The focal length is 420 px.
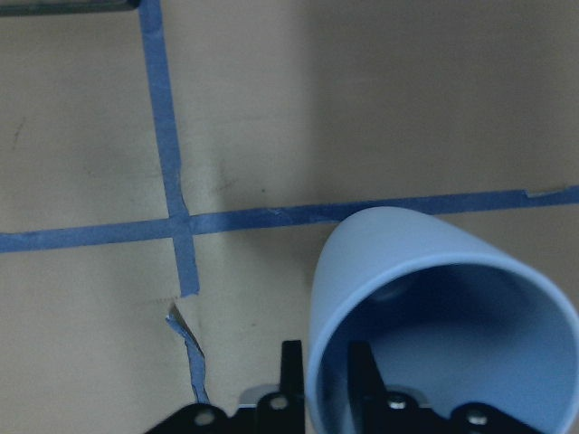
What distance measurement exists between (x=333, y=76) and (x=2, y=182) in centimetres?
16.6

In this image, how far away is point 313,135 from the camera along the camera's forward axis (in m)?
0.202

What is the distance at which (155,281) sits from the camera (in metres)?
0.216

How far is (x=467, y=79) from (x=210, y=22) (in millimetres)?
123

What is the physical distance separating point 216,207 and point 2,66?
4.53 inches

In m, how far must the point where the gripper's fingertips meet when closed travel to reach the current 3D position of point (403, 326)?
0.058

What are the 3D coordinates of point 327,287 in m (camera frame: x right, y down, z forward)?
(0.014, 0.029, 0.170)

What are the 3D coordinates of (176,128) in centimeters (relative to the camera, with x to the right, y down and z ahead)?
(-5.5, -4.2, 19.9)

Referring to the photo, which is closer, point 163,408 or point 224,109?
point 224,109

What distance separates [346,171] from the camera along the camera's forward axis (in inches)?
8.17

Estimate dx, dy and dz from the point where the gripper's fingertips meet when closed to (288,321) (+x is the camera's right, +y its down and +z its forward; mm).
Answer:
(-15, -2, 64)

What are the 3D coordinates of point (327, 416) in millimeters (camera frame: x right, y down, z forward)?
(11, 67, 139)

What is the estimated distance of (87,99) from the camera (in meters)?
0.194

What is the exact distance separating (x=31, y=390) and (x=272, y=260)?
151 millimetres

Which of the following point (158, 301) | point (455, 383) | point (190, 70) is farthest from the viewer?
point (158, 301)

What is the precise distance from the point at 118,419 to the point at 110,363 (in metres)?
0.035

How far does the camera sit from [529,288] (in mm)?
147

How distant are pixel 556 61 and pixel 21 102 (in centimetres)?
25.3

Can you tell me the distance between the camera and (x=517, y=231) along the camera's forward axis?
219 millimetres

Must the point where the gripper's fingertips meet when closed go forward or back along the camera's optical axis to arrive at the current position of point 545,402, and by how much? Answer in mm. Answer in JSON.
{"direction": "back", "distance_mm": 24}

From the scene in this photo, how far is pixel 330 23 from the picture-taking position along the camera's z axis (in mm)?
191

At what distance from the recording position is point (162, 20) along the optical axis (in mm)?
187

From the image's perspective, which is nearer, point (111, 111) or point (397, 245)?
point (397, 245)

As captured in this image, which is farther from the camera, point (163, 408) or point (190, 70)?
point (163, 408)

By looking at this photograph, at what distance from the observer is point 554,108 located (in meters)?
0.205

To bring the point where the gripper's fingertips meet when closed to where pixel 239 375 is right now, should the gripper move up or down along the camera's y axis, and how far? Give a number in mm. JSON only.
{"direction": "down", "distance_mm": 30}

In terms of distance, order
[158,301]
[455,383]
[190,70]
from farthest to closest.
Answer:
[158,301]
[190,70]
[455,383]
